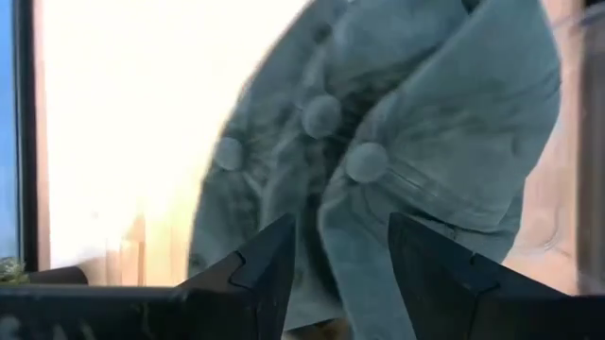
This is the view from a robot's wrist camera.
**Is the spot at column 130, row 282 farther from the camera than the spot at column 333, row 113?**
yes

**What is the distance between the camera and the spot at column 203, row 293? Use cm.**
4.6 centimeters

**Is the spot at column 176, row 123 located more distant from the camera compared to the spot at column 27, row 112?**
no

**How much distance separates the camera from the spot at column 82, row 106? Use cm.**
45.0 centimeters

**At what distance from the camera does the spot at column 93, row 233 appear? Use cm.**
44.9 centimeters

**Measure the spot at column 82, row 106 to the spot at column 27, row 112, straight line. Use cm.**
12.3 centimeters

